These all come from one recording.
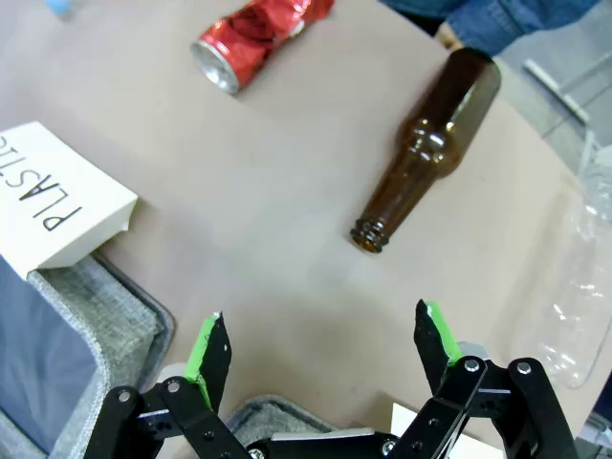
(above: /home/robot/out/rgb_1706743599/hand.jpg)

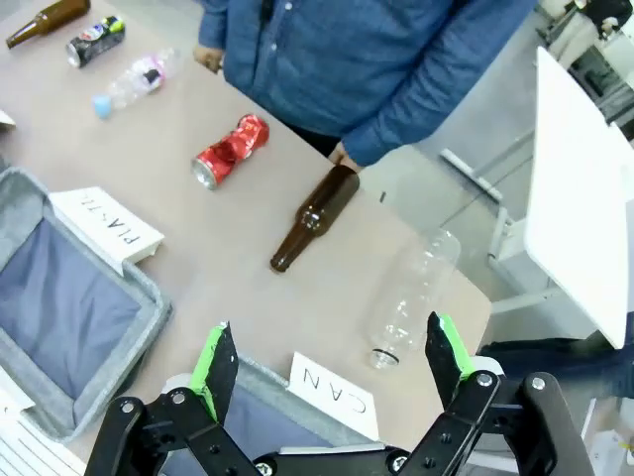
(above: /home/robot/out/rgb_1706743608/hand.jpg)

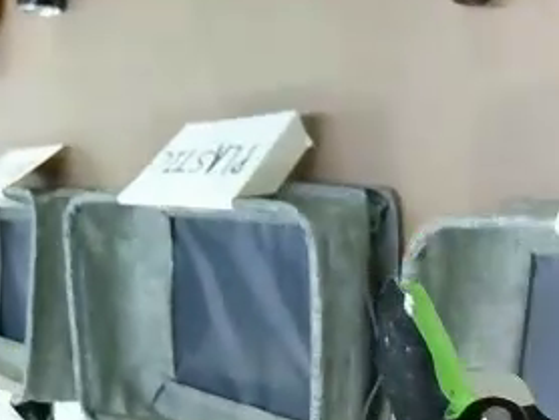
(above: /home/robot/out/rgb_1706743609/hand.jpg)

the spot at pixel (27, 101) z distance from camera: 81.7 centimetres
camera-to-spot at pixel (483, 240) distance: 42.2 centimetres
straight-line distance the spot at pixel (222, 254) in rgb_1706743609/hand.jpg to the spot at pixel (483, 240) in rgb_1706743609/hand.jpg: 23.9 centimetres
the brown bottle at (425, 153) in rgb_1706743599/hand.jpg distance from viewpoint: 23.2 centimetres
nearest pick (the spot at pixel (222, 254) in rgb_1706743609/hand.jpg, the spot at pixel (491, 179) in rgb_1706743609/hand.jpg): the spot at pixel (491, 179) in rgb_1706743609/hand.jpg
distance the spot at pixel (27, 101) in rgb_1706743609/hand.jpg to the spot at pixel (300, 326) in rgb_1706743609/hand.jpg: 46.6 centimetres
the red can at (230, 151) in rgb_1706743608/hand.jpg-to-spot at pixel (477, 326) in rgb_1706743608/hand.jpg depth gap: 9.4 centimetres
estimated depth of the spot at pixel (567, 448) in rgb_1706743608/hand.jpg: 6.2 centimetres
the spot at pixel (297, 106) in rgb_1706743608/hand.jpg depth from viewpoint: 57.2 centimetres
